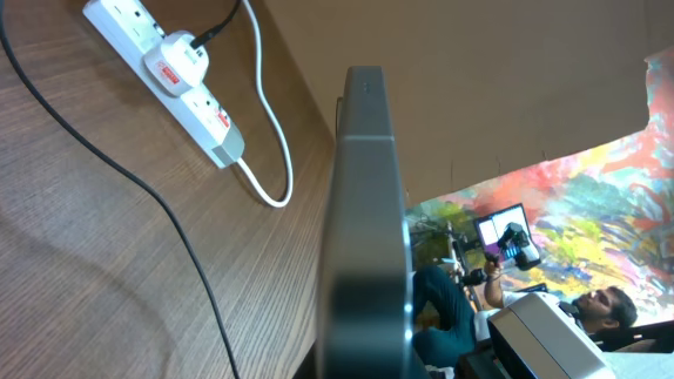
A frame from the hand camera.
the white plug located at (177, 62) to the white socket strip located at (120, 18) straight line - 0.06 meters
